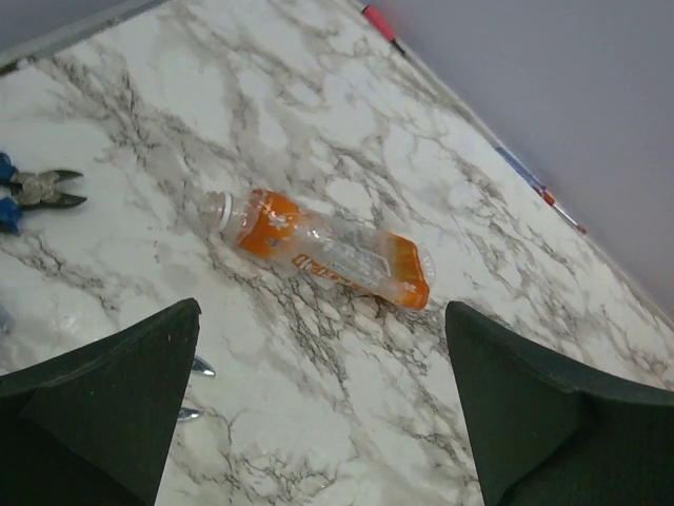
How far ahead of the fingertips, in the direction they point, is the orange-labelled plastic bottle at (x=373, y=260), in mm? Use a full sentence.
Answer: The gripper's remaining advance to be level with the orange-labelled plastic bottle at (x=373, y=260) is 149 mm.
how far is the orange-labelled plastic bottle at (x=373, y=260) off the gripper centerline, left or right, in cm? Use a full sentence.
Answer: The side offset from the fingertips to the orange-labelled plastic bottle at (x=373, y=260) works out to 3.6 cm to the right.
